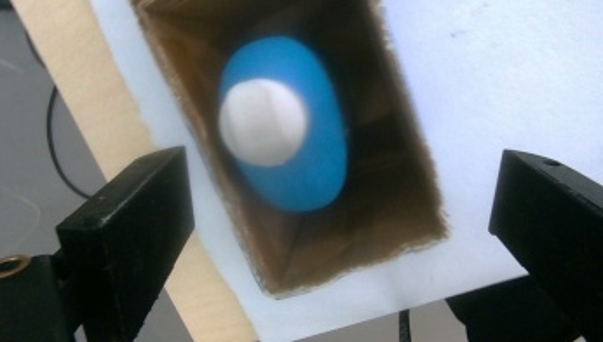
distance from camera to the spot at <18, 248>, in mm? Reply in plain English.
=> The estimated depth of the spot at <18, 248> from the camera is 1226 mm.
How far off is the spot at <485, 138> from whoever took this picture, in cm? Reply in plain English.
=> The depth of the spot at <485, 138> is 31.4 cm.
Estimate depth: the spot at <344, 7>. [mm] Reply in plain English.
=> The z-distance from the camera to the spot at <344, 7> is 299 mm.
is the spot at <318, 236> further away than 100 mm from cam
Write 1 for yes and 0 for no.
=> 1
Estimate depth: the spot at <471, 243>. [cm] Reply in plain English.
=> The spot at <471, 243> is at a depth of 34.0 cm.
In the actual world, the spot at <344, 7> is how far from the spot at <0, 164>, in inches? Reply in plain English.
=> The spot at <0, 164> lies at a distance from the spot at <344, 7> of about 50.9 in.
